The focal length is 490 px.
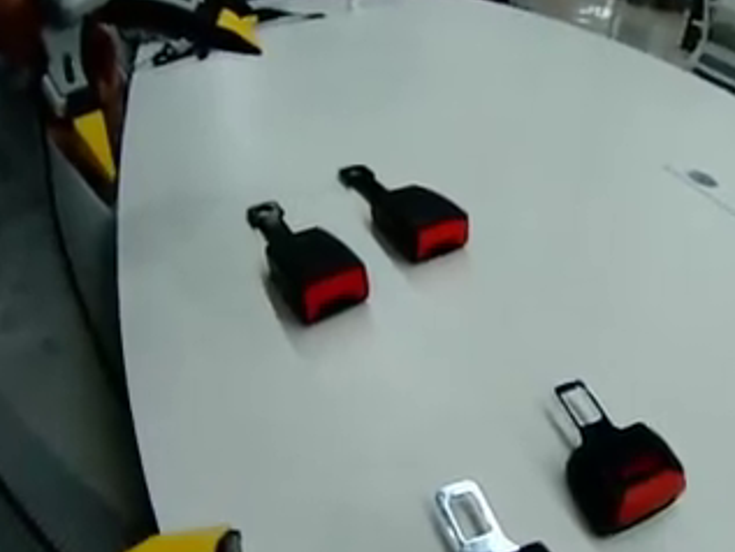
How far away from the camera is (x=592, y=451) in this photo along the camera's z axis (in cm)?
20.8

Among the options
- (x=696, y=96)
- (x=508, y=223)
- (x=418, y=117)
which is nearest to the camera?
(x=508, y=223)

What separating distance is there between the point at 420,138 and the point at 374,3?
108.8cm

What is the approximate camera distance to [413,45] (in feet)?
2.960

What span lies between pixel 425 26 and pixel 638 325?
0.996m

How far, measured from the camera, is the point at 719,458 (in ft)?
0.709

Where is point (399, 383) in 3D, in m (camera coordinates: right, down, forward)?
(0.018, 0.061, 0.276)

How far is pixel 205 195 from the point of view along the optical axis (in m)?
0.450

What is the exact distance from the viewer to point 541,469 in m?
0.226

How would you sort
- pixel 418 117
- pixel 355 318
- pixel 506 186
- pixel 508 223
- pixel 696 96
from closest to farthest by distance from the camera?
pixel 355 318, pixel 508 223, pixel 506 186, pixel 418 117, pixel 696 96

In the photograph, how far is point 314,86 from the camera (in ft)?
2.270

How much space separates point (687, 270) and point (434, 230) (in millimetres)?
222

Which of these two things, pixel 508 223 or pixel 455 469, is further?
pixel 508 223

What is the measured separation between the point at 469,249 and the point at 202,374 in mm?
215

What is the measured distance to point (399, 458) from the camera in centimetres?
23.8

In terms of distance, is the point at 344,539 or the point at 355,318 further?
the point at 355,318

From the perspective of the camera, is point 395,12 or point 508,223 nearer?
point 508,223

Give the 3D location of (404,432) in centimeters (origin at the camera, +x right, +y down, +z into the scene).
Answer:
(1.8, 8.2, 25.0)

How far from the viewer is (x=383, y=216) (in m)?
0.375

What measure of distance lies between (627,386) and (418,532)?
6.24 inches

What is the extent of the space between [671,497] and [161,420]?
279mm

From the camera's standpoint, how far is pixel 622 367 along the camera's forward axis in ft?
0.902

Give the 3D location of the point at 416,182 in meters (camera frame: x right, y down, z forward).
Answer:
(0.044, -0.088, 0.455)
